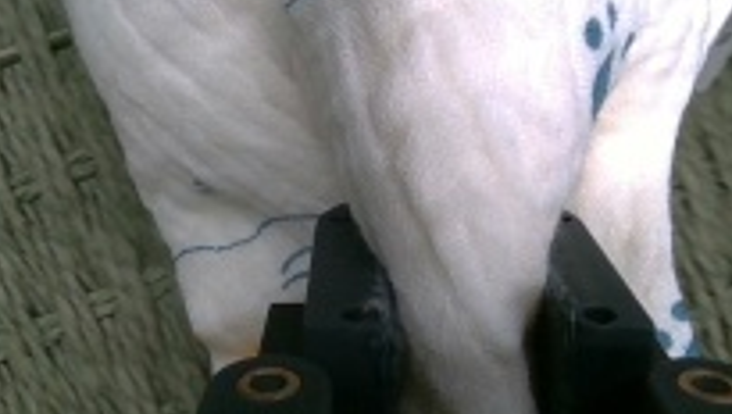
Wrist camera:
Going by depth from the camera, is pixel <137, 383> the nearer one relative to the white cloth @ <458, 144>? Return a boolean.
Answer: false
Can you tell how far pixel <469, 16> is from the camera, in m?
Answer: Roughly 0.078 m.
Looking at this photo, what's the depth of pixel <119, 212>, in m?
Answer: Around 0.147 m.
